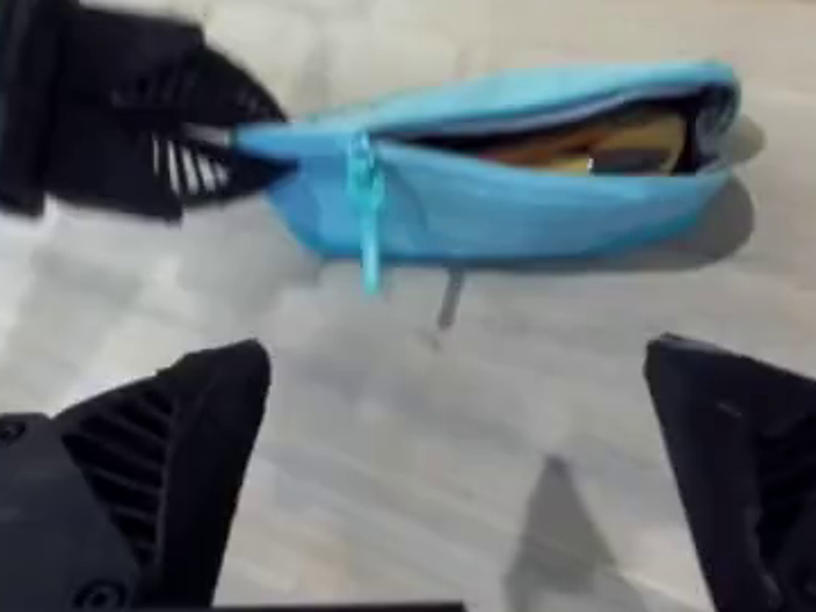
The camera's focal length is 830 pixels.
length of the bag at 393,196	21.1 centimetres.
